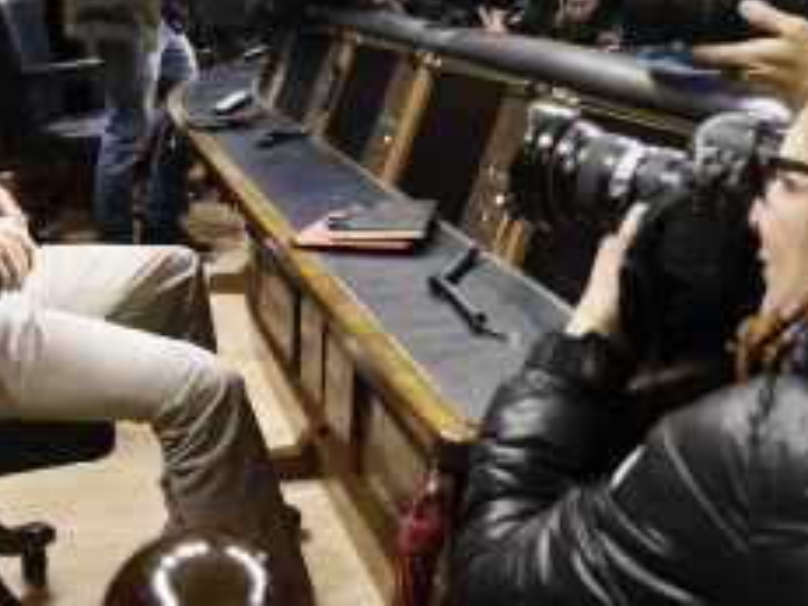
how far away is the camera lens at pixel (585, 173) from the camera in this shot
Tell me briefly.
From the viewpoint of this photo, the camera lens at pixel (585, 173) is 1.3 m away.
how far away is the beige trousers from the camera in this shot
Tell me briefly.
From the viewpoint of this photo, the beige trousers is 1.6 m away.
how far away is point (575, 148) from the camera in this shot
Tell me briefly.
From the viewpoint of this photo, point (575, 148) is 1.4 m away.
